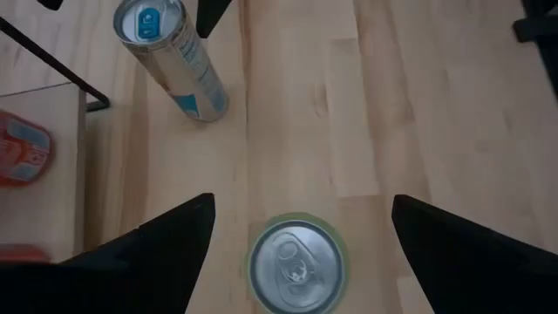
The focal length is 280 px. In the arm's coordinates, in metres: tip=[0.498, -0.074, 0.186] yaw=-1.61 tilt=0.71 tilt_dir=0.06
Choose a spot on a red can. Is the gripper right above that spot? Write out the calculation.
Red can: at (26, 139)
Spot straight below the gripper: (307, 228)
Error right in the picture ≈ -0.239 m
Error up in the picture ≈ 0.081 m
Picture right, in the arm's axes = (cos(yaw), sin(yaw)) = (cos(-1.61), sin(-1.61)) = (-0.039, -0.999)
Picture up, in the arm's axes = (-sin(yaw), cos(yaw)) = (0.999, -0.039)
Move = error right × picture right + error up × picture up = -0.239 × (-0.039, -0.999) + 0.081 × (0.999, -0.039) = (0.090, 0.236) m
Goal = tip + move = (0.498, -0.074) + (0.090, 0.236) = (0.588, 0.162) m
Length of the move = √(0.090² + 0.236²) = 0.253 m
Lined up (within 0.02 m)? 0.253 ≥ 0.02, so no
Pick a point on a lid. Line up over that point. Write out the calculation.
Lid: at (297, 274)
Spot straight below the gripper: (307, 228)
Error right in the picture ≈ -0.006 m
Error up in the picture ≈ -0.025 m
Picture right, in the arm's axes = (cos(yaw), sin(yaw)) = (cos(-1.61), sin(-1.61)) = (-0.039, -0.999)
Picture up, in the arm's axes = (-sin(yaw), cos(yaw)) = (0.999, -0.039)
Move = error right × picture right + error up × picture up = -0.006 × (-0.039, -0.999) + (-0.025) × (0.999, -0.039) = (-0.025, 0.007) m
Goal = tip + move = (0.498, -0.074) + (-0.025, 0.007) = (0.473, -0.067) m
Length of the move = √((-0.025)² + 0.007²) = 0.026 m
Lined up to begin with (within 0.02 m)? 0.026 ≥ 0.02, so no
